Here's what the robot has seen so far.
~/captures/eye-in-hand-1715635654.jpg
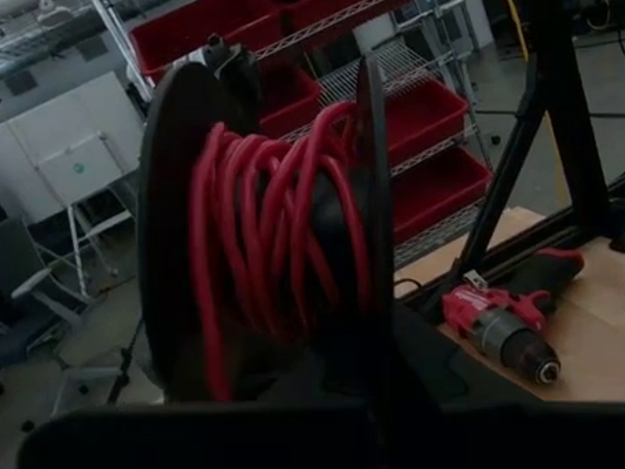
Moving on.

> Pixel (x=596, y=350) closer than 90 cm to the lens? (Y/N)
Y
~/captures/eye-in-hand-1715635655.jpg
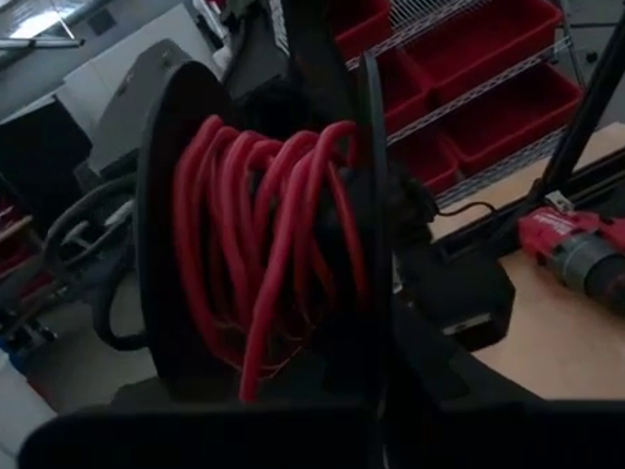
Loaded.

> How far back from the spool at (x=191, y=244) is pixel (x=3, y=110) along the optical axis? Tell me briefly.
Relative to the camera, pixel (x=3, y=110) is deeper than the spool at (x=191, y=244) by 470.0 cm.
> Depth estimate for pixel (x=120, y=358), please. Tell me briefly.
In this image, the depth of pixel (x=120, y=358) is roughly 289.3 cm.
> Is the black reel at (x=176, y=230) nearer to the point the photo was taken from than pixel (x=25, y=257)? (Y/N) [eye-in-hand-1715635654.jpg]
Y
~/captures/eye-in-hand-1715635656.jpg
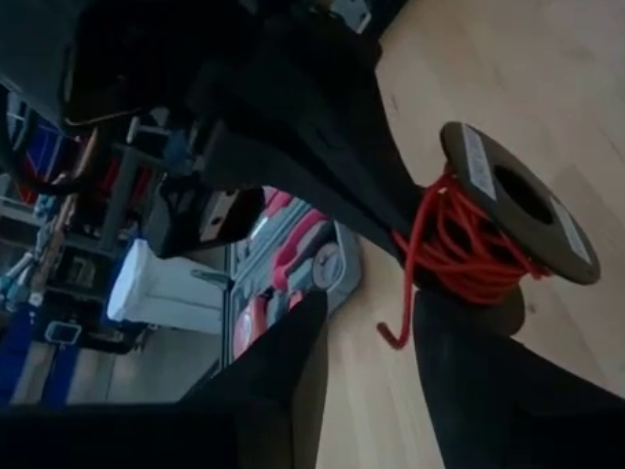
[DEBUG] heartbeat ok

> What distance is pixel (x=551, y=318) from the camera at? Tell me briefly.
Seen from the camera, pixel (x=551, y=318) lies at a depth of 21.7 cm.
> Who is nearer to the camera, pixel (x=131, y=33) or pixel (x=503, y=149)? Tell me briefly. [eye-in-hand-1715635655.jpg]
Of pixel (x=503, y=149) and pixel (x=131, y=33), the one nearer the lens is pixel (x=503, y=149).
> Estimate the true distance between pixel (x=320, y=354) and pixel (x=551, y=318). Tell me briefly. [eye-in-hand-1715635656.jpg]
The Euclidean distance from pixel (x=320, y=354) to pixel (x=551, y=318) measures 18.1 cm.
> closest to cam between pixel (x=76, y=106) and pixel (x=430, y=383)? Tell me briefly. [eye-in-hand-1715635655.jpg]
Of pixel (x=76, y=106) and pixel (x=430, y=383), the shallower in depth is pixel (x=430, y=383).
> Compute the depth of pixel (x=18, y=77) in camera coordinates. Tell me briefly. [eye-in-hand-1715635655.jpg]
The camera sees pixel (x=18, y=77) at a depth of 475.6 cm.
